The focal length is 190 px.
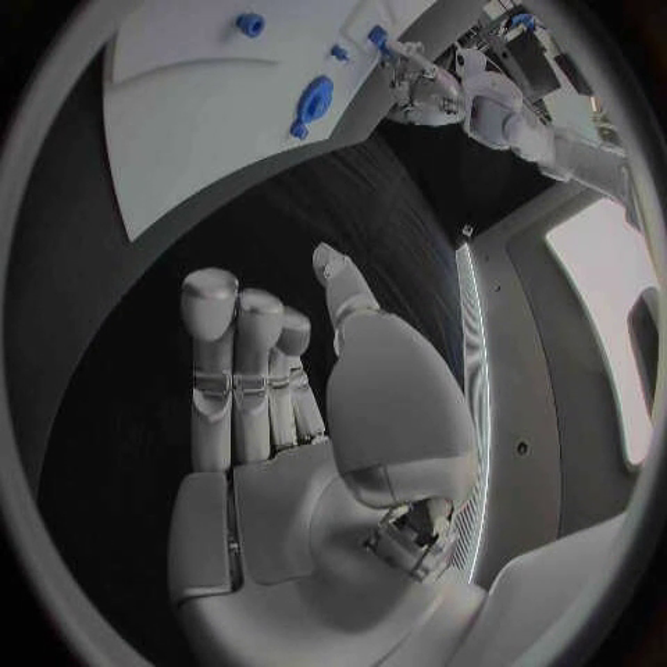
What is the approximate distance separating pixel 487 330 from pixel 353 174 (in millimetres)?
1719

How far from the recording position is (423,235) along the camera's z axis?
174.1 centimetres

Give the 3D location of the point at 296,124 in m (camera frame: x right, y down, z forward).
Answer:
(-0.041, -0.225, 0.190)

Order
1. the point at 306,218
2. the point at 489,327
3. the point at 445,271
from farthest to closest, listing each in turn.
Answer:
1. the point at 445,271
2. the point at 489,327
3. the point at 306,218

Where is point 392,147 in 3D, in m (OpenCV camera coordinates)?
(1.016, -2.326, 2.288)

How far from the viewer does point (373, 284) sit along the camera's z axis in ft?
3.139

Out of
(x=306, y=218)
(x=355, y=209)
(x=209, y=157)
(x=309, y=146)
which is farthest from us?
(x=355, y=209)

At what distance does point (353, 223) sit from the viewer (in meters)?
1.025

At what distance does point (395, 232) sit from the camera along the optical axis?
52.33 inches

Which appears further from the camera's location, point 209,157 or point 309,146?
point 309,146

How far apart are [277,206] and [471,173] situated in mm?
3107

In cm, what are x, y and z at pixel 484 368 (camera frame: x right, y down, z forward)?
(139.5, 25.3, 131.5)

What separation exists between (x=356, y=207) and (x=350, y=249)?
34.3 cm

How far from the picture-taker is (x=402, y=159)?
91.52 inches

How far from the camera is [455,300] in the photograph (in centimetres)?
181.2

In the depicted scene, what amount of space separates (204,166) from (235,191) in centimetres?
9.7

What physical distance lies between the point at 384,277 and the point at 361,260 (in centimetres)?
17.6

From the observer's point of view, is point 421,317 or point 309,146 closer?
point 309,146

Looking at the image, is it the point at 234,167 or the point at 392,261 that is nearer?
the point at 234,167

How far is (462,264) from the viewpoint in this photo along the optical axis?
2.333m

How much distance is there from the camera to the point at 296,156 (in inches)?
11.72

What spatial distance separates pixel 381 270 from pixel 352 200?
424 mm

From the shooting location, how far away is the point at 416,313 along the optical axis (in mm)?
1146
